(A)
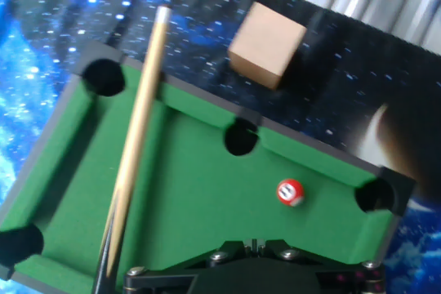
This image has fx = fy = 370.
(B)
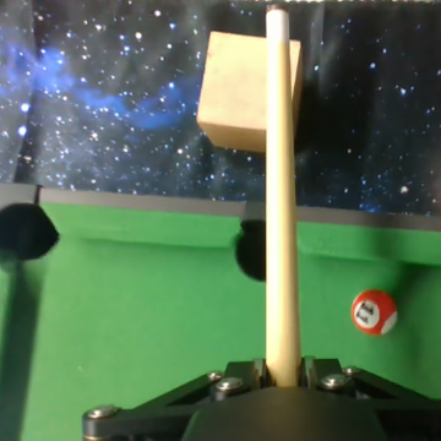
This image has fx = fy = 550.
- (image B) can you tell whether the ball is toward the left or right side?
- Right
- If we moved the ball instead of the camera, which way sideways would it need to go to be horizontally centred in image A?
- Left
